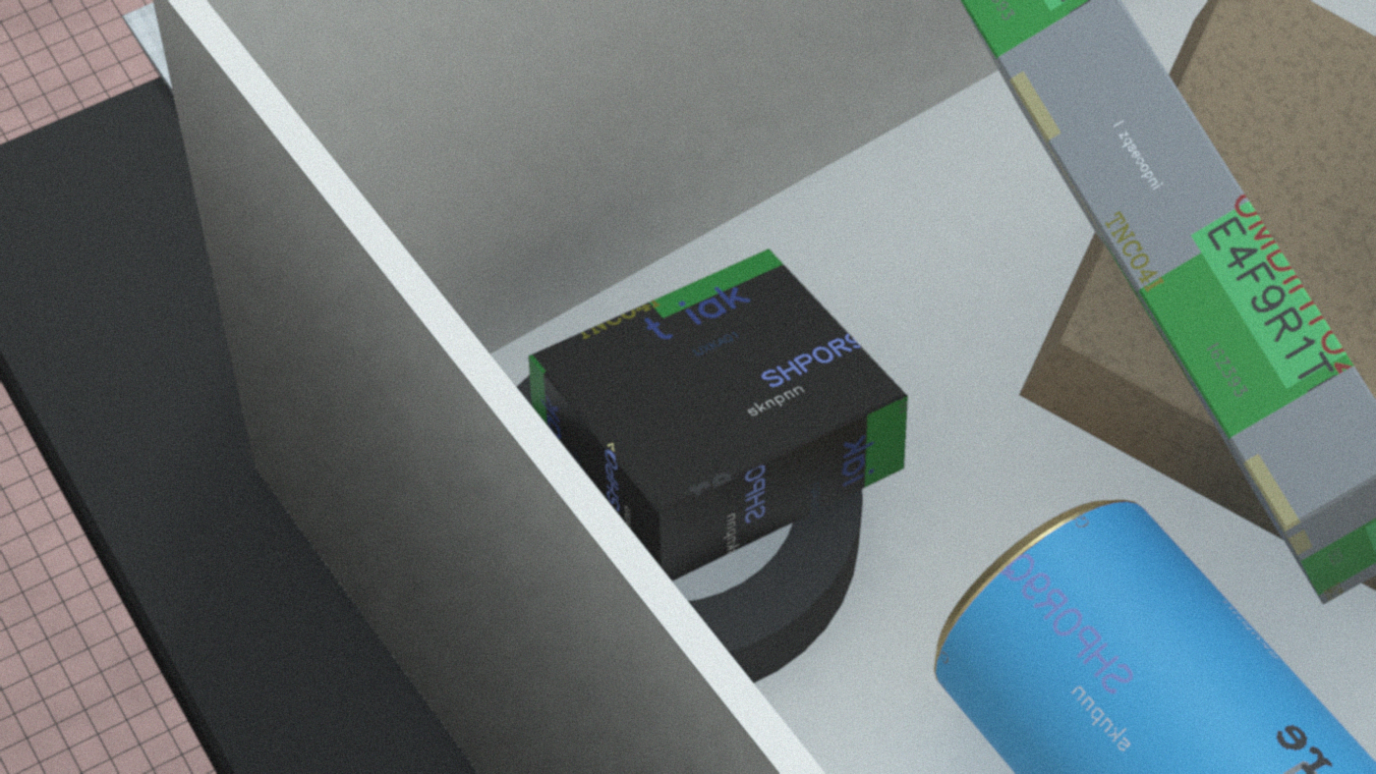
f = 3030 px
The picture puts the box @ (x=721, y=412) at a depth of 836 mm.
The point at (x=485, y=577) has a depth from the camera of 732 mm.
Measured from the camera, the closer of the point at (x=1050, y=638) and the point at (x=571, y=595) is the point at (x=571, y=595).
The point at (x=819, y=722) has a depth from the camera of 855 mm.
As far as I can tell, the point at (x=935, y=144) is 971 mm from the camera.
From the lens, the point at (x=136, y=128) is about 982 mm away.
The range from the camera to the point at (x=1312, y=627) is 872 mm.
